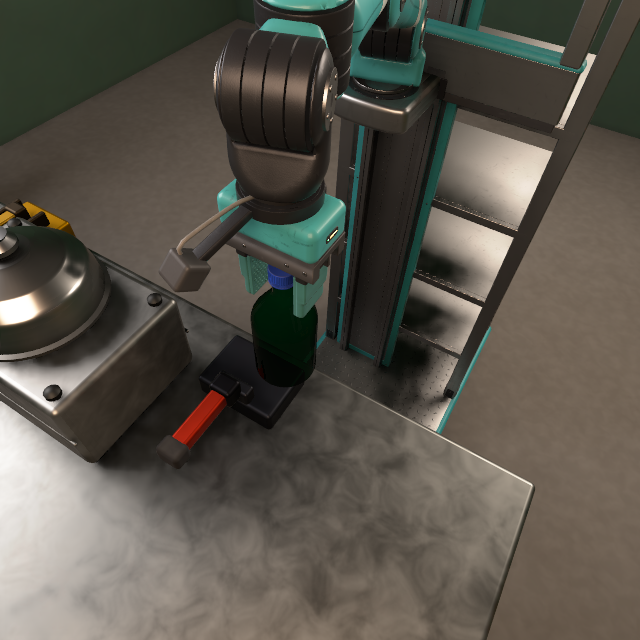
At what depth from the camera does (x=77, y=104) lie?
3176 mm

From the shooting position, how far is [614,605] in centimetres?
149.7

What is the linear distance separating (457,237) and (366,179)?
0.43 meters

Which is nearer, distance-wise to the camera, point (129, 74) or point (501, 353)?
point (501, 353)

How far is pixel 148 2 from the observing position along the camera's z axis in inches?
130.23

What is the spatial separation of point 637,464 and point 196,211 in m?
2.23

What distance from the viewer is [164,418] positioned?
35.12 inches

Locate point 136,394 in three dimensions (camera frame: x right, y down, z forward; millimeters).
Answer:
(-312, 126, 839)

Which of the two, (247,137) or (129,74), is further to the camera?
(129,74)

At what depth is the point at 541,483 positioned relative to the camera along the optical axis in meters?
1.73

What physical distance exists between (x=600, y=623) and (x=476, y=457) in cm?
105.2

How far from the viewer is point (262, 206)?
1.199ft

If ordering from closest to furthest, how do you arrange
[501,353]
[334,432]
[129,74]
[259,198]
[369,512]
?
[259,198] → [369,512] → [334,432] → [501,353] → [129,74]

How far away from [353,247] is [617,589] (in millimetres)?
1329

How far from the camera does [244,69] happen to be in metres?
0.29

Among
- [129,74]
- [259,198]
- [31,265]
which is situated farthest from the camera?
[129,74]

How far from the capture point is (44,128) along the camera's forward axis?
299.6 centimetres

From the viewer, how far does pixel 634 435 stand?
72.99 inches

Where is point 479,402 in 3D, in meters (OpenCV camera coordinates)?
(0.619, 0.320, 1.919)

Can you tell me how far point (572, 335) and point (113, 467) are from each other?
195.6 centimetres

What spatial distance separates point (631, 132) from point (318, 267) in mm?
3593

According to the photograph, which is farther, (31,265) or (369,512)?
(369,512)

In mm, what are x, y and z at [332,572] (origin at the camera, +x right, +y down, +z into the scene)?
(19, 380, 744)
